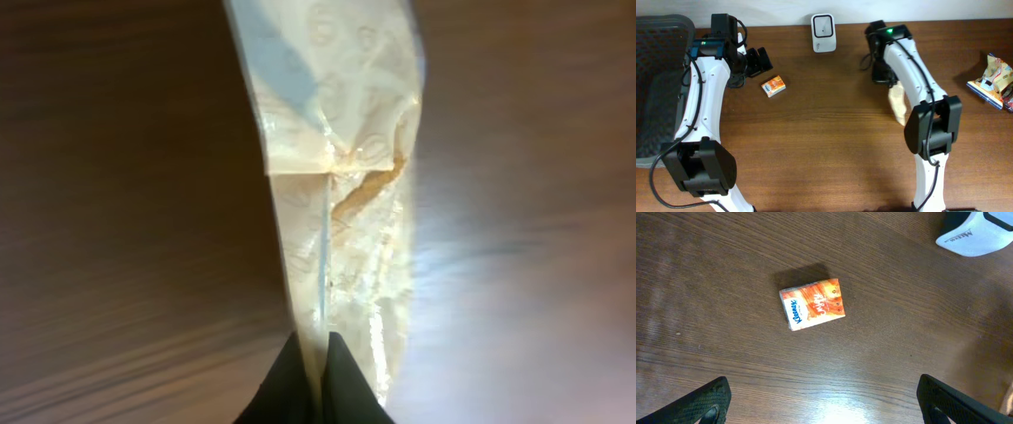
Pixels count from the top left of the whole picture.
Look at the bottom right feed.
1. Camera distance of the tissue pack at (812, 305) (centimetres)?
24.1
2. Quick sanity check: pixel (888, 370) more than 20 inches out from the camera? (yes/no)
no
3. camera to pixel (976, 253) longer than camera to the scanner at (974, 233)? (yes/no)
yes
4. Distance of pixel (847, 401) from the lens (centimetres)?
31.1
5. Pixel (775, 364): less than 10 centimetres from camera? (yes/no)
no
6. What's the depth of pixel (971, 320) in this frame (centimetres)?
35.6
